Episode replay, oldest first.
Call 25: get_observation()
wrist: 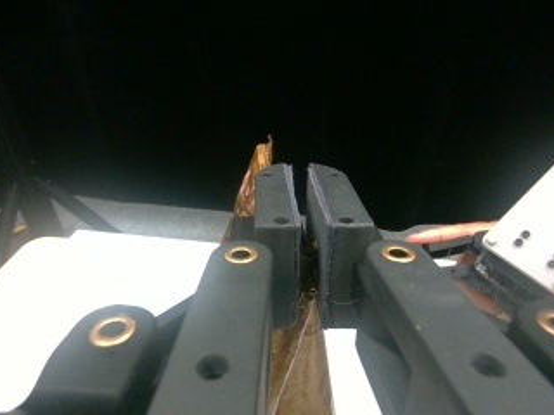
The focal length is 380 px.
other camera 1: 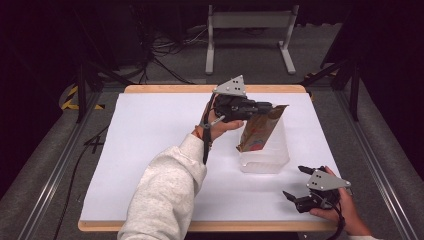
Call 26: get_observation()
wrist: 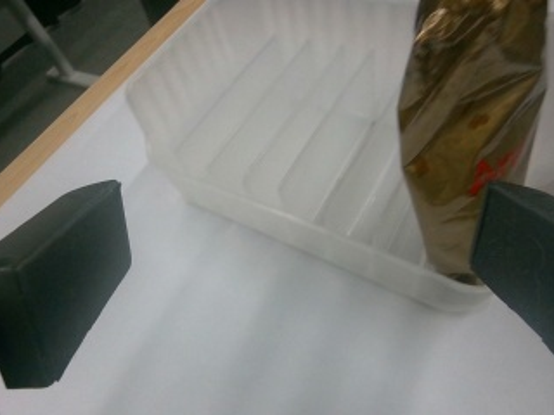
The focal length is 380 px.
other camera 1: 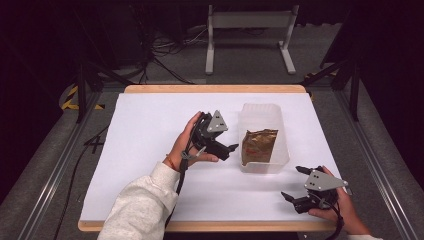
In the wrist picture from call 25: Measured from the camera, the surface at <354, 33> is 81.3cm away.
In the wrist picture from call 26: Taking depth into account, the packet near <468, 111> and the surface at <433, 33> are 2.6cm apart.
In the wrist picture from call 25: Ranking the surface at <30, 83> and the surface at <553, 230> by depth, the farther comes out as the surface at <30, 83>.
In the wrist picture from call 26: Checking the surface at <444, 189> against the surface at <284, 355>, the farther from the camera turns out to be the surface at <284, 355>.
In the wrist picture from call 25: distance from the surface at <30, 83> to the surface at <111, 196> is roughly 39.9cm
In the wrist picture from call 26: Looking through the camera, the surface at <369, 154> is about 27.5cm away.
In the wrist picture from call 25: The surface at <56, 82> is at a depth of 104.9cm.
